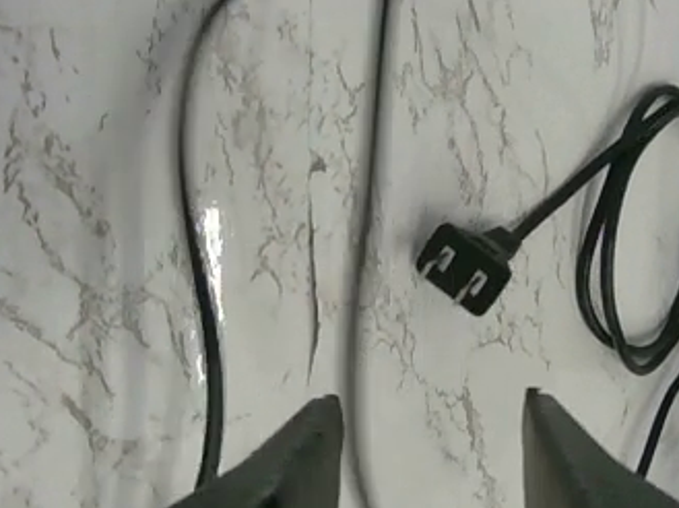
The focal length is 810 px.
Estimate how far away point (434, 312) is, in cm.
27.4
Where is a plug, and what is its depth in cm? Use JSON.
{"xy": [463, 263], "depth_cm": 25.9}
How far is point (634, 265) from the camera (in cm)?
37.9
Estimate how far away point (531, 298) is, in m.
0.32
